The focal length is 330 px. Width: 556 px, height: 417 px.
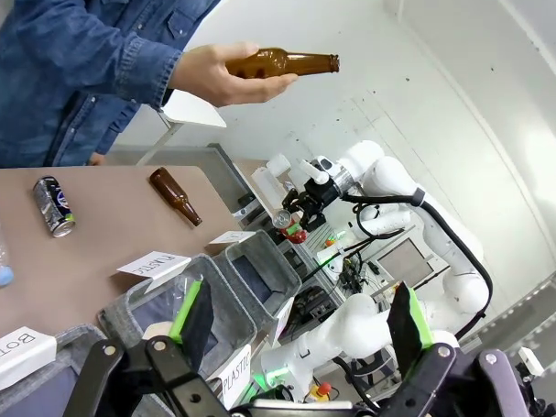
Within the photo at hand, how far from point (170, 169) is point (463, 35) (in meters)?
2.653

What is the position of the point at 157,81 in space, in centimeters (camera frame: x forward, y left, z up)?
(37.9, 15.2, 16.0)

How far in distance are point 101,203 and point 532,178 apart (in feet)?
11.145

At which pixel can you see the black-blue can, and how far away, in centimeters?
[54,207], 51.7 centimeters

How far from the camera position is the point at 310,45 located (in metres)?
2.991

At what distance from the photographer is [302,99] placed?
3334 mm

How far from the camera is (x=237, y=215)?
79.88 inches

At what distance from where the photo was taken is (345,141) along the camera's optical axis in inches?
129.84

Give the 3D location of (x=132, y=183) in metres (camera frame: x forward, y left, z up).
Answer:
(0.820, 0.384, 0.066)

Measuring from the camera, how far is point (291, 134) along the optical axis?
346.4cm

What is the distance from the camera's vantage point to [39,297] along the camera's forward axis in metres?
0.433

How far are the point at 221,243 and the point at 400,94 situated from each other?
280.9cm

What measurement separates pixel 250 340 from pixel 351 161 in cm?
52.4

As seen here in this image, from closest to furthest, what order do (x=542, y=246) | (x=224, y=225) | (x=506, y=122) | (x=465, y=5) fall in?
(x=224, y=225)
(x=465, y=5)
(x=506, y=122)
(x=542, y=246)

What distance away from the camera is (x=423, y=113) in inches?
116.97

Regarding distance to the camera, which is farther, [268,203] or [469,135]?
[469,135]

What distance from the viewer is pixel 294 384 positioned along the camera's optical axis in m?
0.946

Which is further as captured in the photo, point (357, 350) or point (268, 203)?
point (268, 203)
